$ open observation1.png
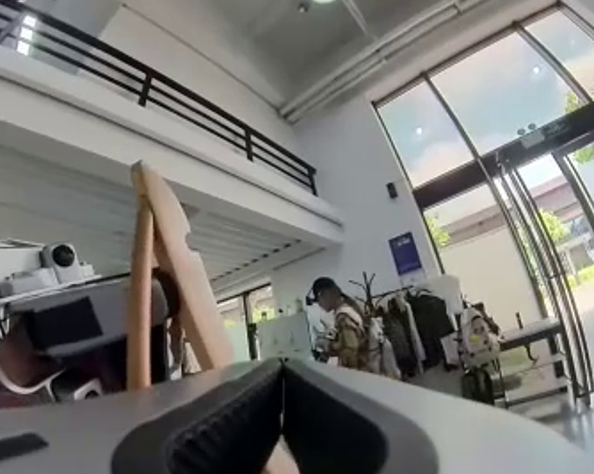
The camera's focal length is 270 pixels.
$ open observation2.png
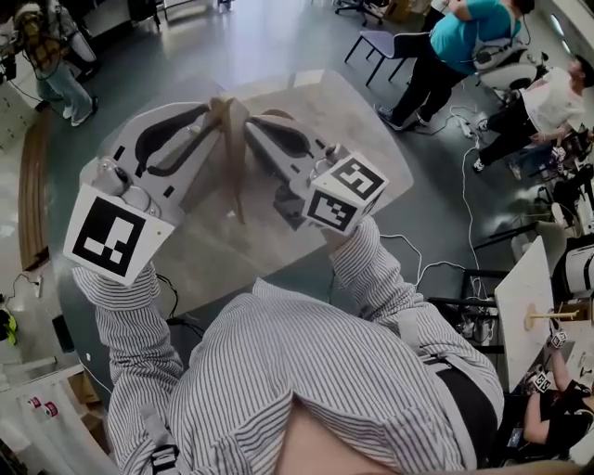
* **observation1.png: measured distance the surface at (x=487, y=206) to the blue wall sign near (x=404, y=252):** 3.9 feet.
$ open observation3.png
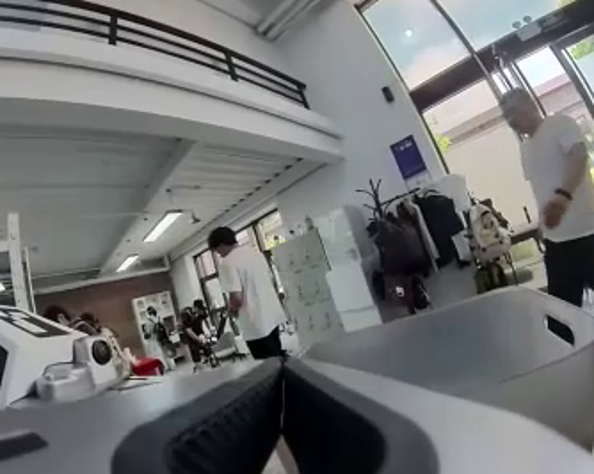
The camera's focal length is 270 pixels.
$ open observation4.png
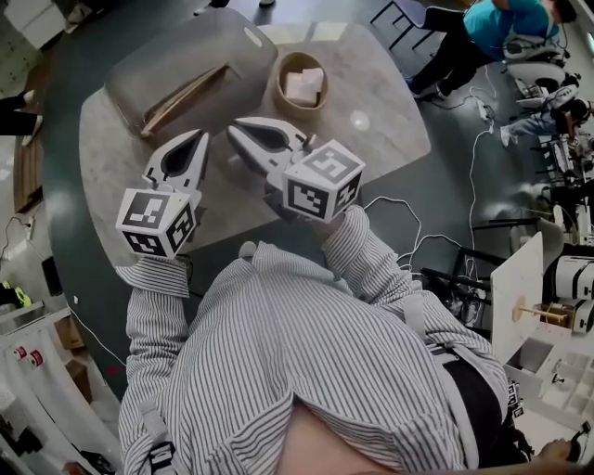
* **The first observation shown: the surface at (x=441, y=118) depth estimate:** 11.1 feet.
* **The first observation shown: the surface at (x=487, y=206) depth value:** 9.4 feet.
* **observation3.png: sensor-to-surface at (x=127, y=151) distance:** 7.4 feet.
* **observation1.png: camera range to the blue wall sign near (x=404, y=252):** 10.1 feet.
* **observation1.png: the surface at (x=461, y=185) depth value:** 10.1 feet.
